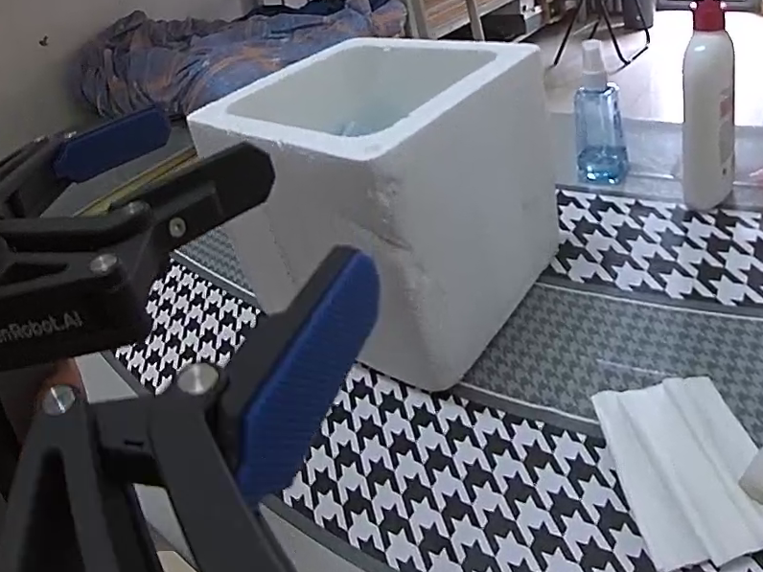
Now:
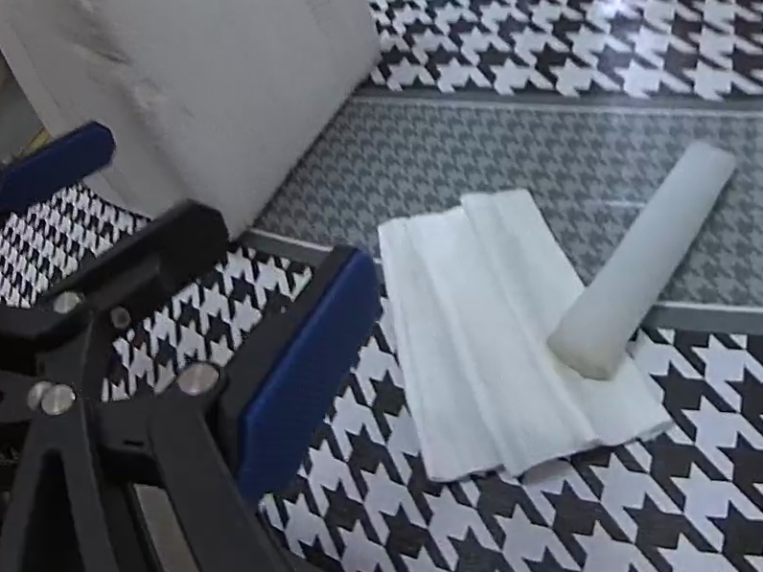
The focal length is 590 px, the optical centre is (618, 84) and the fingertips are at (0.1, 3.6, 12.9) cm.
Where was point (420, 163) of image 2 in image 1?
[613, 347]
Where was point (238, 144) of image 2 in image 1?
[469, 317]
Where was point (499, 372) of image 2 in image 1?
[706, 501]
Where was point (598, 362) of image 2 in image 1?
out of view
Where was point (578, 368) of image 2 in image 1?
[758, 499]
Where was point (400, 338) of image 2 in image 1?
[623, 477]
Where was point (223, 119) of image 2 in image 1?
[463, 298]
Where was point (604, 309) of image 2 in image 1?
out of view
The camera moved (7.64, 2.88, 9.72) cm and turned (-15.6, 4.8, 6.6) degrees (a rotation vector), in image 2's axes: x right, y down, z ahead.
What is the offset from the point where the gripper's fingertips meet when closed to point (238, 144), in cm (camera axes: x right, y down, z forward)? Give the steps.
In image 1: (469, 317)
Lens distortion: too large to triangulate
Depth ≈ 23.8 cm
Right of the camera ≈ -18.2 cm
Down from the camera ≈ 2.8 cm
From the fingertips = (right, down, depth) - fingertips = (-18.2, 2.8, 23.8) - (0.1, 3.6, 12.9) = (-18.3, -0.8, 10.9) cm
Would closing now pinch that exact spot? no
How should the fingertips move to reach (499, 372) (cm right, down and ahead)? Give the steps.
In image 1: (706, 501)
Lens distortion: too large to triangulate
Depth ≈ 17.1 cm
Right of the camera ≈ -3.8 cm
Down from the camera ≈ 9.3 cm
From the fingertips = (right, down, depth) - fingertips = (-3.8, 9.3, 17.1) - (0.1, 3.6, 12.9) = (-3.9, 5.7, 4.2) cm
Would closing now pinch that exact spot? no
